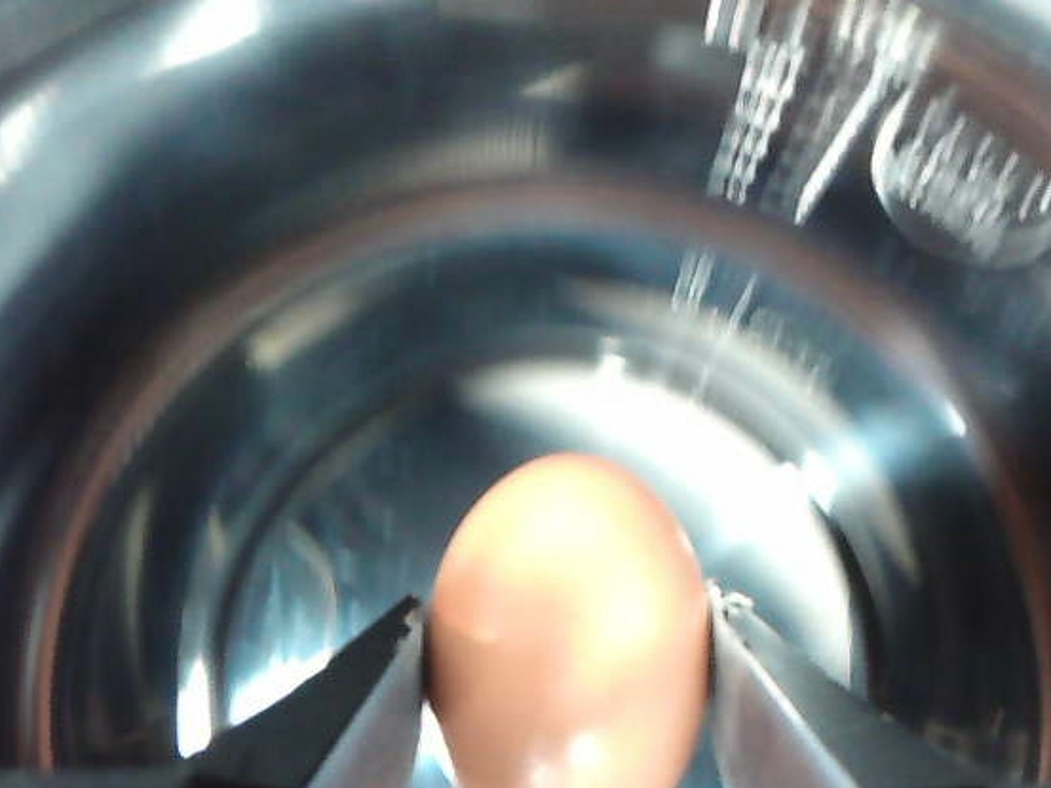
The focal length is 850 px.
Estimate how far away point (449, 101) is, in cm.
13.1
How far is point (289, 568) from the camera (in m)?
0.171
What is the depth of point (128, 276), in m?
0.122
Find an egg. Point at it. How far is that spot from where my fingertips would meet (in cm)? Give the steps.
Where the fingertips would meet: pixel (578, 618), depth: about 13.4 cm
Egg: pixel (571, 640), depth: about 10.9 cm
Ahead = object depth - fingertip depth = 10.9 - 13.4 = -2.5 cm
Right of the fingertips: about -0.1 cm
Down from the fingertips: about -0.2 cm
Straight-line distance = sqrt(ahead^2 + right^2 + down^2) = sqrt((-2.5)^2 + (-0.1)^2 + (-0.2)^2) = 2.5 cm
